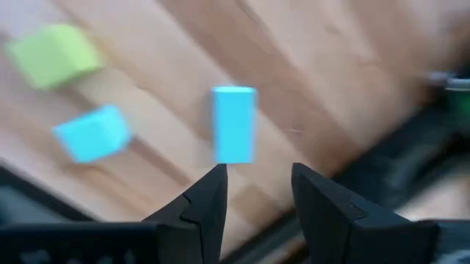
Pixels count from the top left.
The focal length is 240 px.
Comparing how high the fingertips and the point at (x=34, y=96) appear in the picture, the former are lower.
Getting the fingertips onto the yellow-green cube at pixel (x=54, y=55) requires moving 12.0 cm to the left, 5.0 cm up and 5.1 cm forward.
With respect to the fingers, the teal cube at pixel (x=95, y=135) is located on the left.
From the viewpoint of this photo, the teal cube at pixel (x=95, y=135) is 16.2 cm away.
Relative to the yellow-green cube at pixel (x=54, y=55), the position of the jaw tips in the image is lower.
